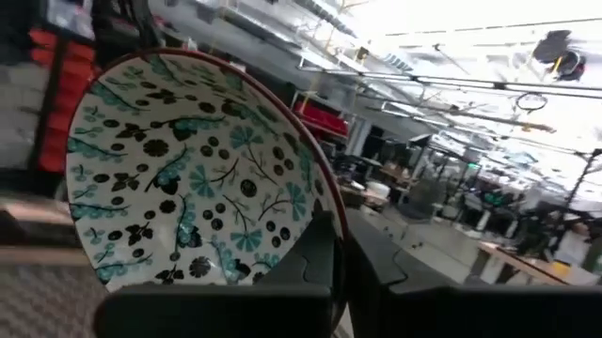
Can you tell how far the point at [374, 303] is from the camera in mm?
64 millimeters
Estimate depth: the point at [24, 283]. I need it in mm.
449 millimeters
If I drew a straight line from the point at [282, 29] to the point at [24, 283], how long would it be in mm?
5090 millimeters
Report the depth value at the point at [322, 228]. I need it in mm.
89 millimeters
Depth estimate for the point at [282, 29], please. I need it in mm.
4893 millimeters
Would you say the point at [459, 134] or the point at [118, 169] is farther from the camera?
the point at [459, 134]
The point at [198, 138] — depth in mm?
160 millimeters
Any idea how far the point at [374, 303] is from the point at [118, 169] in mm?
153 millimeters
